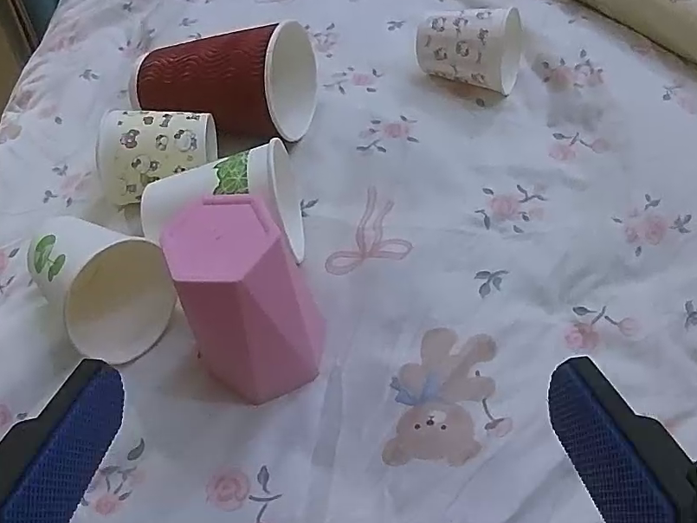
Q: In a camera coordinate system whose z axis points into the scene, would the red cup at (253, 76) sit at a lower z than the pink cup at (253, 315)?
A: no
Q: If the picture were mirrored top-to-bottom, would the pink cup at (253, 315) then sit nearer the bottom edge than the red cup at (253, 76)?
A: no
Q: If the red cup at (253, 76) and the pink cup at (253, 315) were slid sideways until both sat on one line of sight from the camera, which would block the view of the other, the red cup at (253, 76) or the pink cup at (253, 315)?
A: the pink cup
